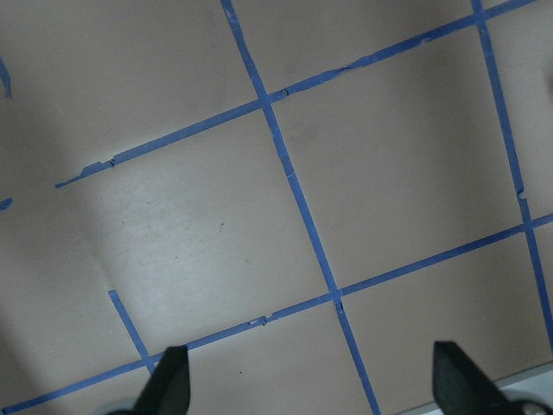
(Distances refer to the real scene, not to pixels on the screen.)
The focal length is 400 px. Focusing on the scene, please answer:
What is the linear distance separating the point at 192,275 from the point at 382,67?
0.316 metres

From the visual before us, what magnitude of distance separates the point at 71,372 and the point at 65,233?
0.604ft

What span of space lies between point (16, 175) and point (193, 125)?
8.08 inches

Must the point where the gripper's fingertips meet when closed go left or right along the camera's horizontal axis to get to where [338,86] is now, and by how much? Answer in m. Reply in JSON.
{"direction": "right", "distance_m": 0.049}

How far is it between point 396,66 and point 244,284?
298 millimetres

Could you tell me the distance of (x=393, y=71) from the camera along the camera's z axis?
422mm

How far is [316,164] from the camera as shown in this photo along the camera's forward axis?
44.4 centimetres

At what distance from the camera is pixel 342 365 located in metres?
0.506

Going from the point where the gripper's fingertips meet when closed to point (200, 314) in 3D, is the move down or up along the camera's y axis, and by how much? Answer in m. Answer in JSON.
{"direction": "down", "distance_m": 0.072}

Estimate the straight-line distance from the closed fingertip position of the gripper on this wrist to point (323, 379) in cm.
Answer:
39.0

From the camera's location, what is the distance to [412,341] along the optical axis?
1.641ft

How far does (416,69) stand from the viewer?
422 millimetres

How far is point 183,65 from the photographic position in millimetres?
416

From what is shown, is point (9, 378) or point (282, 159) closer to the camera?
point (282, 159)

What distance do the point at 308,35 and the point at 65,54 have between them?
0.828 feet

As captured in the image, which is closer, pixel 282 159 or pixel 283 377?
pixel 282 159

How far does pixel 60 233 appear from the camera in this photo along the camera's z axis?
1.498ft

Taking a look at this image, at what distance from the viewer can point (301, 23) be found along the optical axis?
409mm

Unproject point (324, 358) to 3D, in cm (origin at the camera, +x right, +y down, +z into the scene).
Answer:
(5.4, 19.3, 50.3)

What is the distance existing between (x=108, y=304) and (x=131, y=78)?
0.265 m

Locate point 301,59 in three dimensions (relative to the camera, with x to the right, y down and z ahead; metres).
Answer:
(0.021, -0.152, 0.417)

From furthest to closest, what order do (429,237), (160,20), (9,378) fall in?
(9,378) > (429,237) > (160,20)

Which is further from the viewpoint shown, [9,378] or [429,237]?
[9,378]

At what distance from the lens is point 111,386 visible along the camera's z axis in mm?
506

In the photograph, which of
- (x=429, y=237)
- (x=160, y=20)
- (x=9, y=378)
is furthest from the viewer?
(x=9, y=378)

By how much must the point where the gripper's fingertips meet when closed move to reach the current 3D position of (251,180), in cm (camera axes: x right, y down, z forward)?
(-4.4, -8.8, 28.7)

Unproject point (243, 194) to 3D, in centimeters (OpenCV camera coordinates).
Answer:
(-4.3, -1.1, 45.1)
